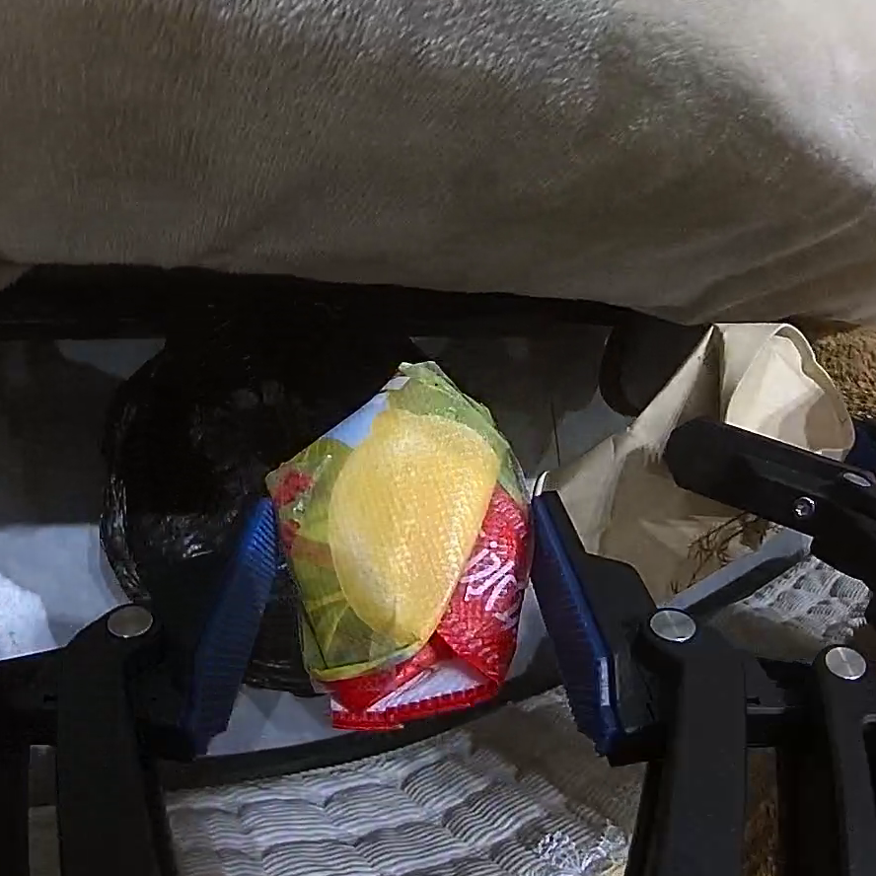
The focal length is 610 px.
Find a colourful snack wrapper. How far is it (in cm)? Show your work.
Position in the image: (405, 514)
Opposite edges: (290, 568), (526, 517)
Size in the image = √((526 − 290)² + (568 − 517)²) = 241 px
Physical size ≈ 4.6 cm
Distance = focal length × physical size ÷ size in the image = 610 × 4.6 ÷ 241 = 11.6 cm
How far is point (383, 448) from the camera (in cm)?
11.5
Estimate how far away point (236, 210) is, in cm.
14.4
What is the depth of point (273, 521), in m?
0.116
